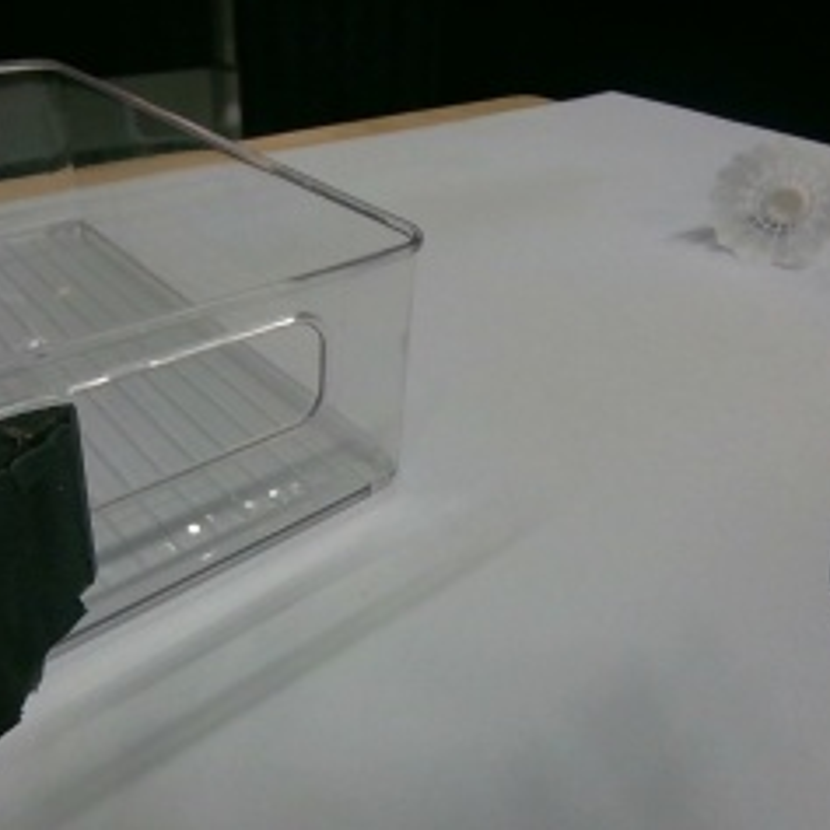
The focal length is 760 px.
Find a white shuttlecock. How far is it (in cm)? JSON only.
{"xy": [782, 187], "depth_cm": 39.1}
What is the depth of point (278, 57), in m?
1.326
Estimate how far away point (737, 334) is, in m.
0.329
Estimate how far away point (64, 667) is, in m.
0.174
